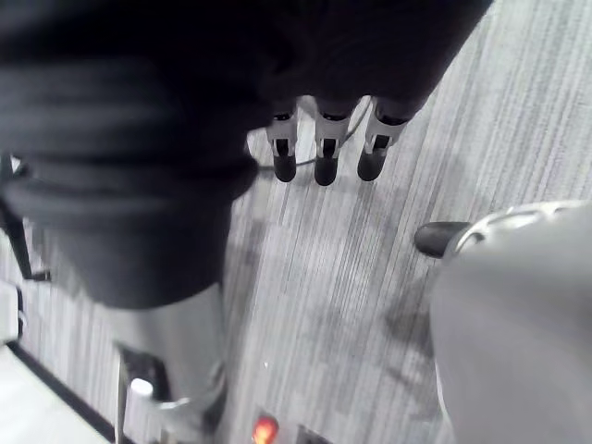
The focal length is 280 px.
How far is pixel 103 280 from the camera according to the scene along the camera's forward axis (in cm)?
6.1

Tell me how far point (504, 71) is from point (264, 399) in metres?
0.851

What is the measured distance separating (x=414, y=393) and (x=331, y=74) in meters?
0.674

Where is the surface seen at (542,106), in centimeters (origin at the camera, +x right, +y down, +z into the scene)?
(43.6, -21.7, 47.8)

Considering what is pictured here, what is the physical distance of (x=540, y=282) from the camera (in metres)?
0.168

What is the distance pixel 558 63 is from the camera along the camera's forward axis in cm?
46.4

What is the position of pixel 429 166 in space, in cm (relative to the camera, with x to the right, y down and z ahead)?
(27.3, -13.0, 54.6)

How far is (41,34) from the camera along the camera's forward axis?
0.125 ft

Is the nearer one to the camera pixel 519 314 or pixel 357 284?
pixel 519 314

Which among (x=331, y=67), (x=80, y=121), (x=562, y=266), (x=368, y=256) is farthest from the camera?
(x=368, y=256)

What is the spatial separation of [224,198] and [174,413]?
0.063 m

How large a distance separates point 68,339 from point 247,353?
2.507ft

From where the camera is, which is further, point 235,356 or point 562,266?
point 235,356

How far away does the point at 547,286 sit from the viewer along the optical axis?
16.3 cm

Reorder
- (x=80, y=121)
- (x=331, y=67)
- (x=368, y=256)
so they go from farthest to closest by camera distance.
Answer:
1. (x=368, y=256)
2. (x=331, y=67)
3. (x=80, y=121)

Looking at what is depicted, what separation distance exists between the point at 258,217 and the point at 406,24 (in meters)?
0.646

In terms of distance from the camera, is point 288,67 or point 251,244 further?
point 251,244

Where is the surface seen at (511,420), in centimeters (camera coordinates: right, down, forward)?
(12.7, 10.7, 15.8)

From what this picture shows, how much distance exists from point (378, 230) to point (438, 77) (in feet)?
1.749

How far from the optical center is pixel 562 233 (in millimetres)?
176

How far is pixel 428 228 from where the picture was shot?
0.536m

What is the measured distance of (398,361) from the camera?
1.924ft

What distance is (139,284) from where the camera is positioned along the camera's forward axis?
0.063 metres
